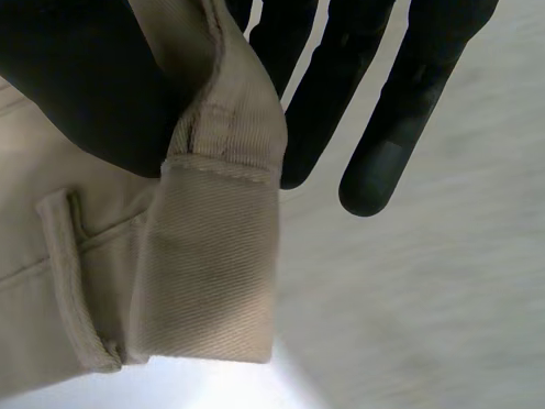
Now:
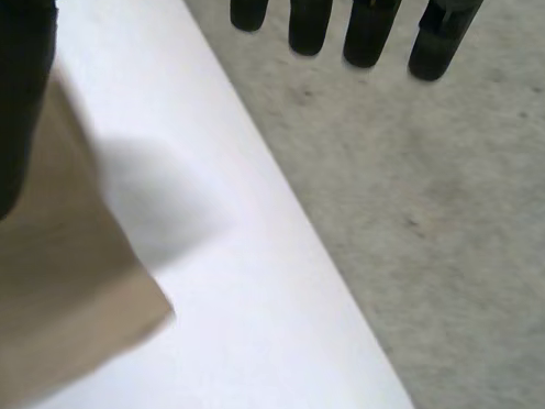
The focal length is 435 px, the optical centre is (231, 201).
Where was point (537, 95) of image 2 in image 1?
[475, 279]
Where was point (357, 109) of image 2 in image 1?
[337, 300]
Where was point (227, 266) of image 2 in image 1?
out of view
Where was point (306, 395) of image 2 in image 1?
out of view
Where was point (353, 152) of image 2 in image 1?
[341, 334]
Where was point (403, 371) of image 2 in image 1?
out of view
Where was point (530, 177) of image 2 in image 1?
[489, 346]
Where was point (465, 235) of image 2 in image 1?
[450, 400]
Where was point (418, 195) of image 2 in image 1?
[401, 367]
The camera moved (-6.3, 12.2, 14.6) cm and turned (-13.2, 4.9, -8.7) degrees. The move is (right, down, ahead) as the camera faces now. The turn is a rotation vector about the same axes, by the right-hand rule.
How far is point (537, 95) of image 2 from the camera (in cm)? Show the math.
Match in image 1: (475, 279)
Lens distortion: small
Without the rotation = (475, 279) rotated by (13.2, -4.9, 8.7) degrees = (417, 208)
Shift in x = 417 - 537 = -120 px
Pixels from centre = 417 - 231 = 186 px
Depth = (focal length × move right - pixels from centre × move ahead) / shift = (435 × (-6.3) - 186 × 14.6) / (-120) = (-2740.5 - 2715.6) / (-120) = -5456.1 / (-120) = 45.5 cm
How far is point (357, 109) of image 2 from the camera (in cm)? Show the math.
Match in image 1: (337, 300)
Lens distortion: small
Without the rotation = (337, 300) rotated by (13.2, -4.9, 8.7) degrees = (288, 209)
Shift in y = 209 - 109 = 100 px
Pixels from centre = 209 - 201 = 8 px
Depth = (focal length × move down - pixels from centre × move ahead) / shift = (435 × 12.2 - 8 × 14.6) / 100 = (5307 - 116.8) / 100 = 5190.2 / 100 = 51.9 cm
